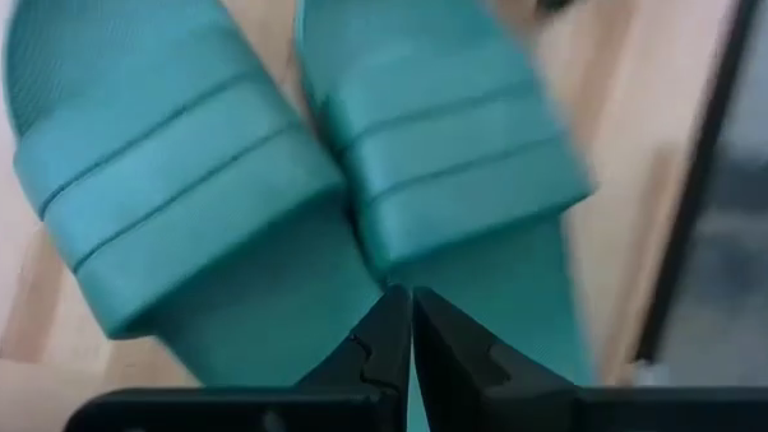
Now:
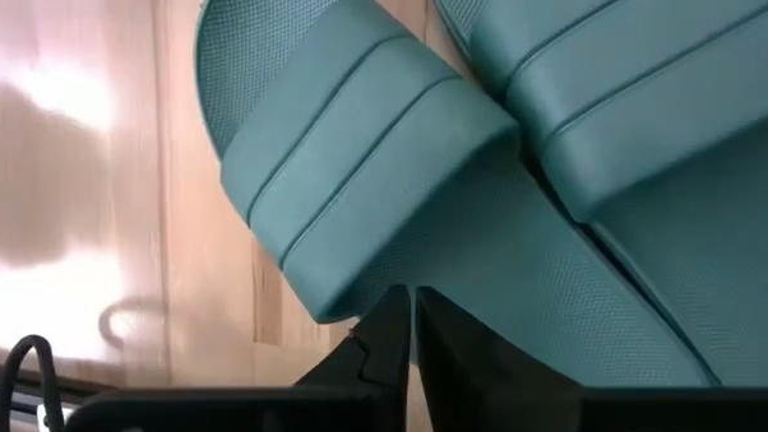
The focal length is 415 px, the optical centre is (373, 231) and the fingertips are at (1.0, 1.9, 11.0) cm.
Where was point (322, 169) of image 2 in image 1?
[151, 179]
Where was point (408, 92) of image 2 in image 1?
[261, 129]
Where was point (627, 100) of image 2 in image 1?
[433, 185]
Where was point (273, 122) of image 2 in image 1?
[104, 117]
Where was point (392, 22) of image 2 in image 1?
[255, 62]
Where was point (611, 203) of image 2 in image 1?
[409, 262]
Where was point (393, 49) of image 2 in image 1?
[254, 87]
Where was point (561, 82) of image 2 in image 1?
[391, 156]
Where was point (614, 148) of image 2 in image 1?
[419, 220]
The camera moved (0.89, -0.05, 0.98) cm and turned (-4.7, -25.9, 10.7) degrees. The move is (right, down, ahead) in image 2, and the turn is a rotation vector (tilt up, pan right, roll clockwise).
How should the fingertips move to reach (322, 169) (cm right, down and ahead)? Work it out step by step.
In image 1: (151, 179)
Lens distortion: small
Corrected for the turn = (151, 179) rotated by (4.7, 25.9, -10.7) degrees = (347, 173)
Parallax in x = 347 - 322 = 25 px
Pixels from centre = 347 - 373 = -26 px
Depth = (focal length * move right - pixels from centre * move ahead) / parallax = (415 * 0.89 - (-26) * 0.98) / 25 = (369.35 - (-25.48)) / 25 = 394.83 / 25 = 15.8 cm
Right of the camera = (x - centre x) * depth / focal length = (322 - 373) * 15.8 / 415 = -1.9 cm
Down from the camera = (y - centre y) * depth / focal length = (169 - 231) * 15.8 / 415 = -2.4 cm
From the fingertips = (right, down, depth) - fingertips = (-1.9, -2.4, 15.8) - (1.0, 1.9, 11.0) = (-2.9, -4.3, 4.8) cm
Is that point where the fingertips would close? no
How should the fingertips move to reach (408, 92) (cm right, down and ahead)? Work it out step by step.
In image 1: (261, 129)
Lens distortion: small
Corrected for the turn = (261, 129) rotated by (4.7, 25.9, -10.7) degrees = (431, 100)
Parallax in x = 431 - 408 = 23 px
Pixels from centre = 431 - 373 = 58 px
Depth = (focal length * move right - pixels from centre * move ahead) / parallax = (415 * 0.89 - 58 * 0.98) / 23 = (369.35 - 56.84) / 23 = 312.51 / 23 = 13.6 cm
Right of the camera = (x - centre x) * depth / focal length = (408 - 373) * 13.6 / 415 = 1.1 cm
Down from the camera = (y - centre y) * depth / focal length = (92 - 231) * 13.6 / 415 = -4.6 cm
From the fingertips = (right, down, depth) - fingertips = (1.1, -4.6, 13.6) - (1.0, 1.9, 11.0) = (0.1, -6.5, 2.6) cm
Is that point where the fingertips would close? no
